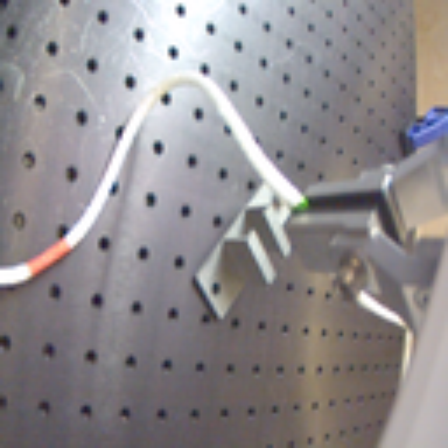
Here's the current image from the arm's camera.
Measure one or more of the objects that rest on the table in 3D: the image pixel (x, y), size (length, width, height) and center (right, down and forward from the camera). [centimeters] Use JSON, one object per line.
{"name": "gray metal bracket", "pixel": [239, 257], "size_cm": [8.3, 3.4, 2.9], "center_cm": [2.2, 1.2, 24.5]}

